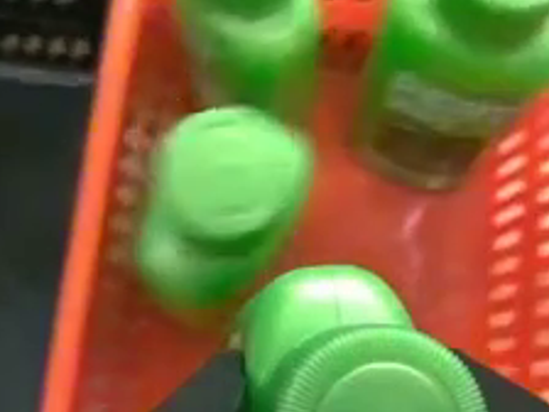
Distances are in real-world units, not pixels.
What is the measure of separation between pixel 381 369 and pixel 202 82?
0.110 m

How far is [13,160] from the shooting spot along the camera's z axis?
22.6 cm

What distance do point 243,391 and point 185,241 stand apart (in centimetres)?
4.7

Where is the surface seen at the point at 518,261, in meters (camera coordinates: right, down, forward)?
(0.062, 0.014, 0.202)

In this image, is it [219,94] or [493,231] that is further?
[493,231]

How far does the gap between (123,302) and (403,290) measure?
0.257ft

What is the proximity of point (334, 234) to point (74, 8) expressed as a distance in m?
0.091

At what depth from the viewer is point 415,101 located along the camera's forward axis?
0.546 ft

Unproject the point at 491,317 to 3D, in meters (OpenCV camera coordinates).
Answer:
(0.058, 0.030, 0.212)

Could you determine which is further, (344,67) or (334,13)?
(344,67)

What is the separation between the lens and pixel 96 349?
171 millimetres

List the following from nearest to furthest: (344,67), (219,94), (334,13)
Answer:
(219,94)
(334,13)
(344,67)

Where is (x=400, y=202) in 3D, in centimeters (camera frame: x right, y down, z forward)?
(3.6, -0.1, 22.5)

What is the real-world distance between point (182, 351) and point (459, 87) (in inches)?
4.00

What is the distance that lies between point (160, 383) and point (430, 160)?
0.090 m

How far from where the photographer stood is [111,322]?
180 millimetres

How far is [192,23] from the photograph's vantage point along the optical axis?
153mm

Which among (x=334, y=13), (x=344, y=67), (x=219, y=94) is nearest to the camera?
(x=219, y=94)

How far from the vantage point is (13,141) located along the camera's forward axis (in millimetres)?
228

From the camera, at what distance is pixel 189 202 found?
0.420 ft

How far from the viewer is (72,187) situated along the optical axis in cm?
22.4

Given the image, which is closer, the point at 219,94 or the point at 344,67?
the point at 219,94

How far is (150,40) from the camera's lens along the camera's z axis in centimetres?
18.7
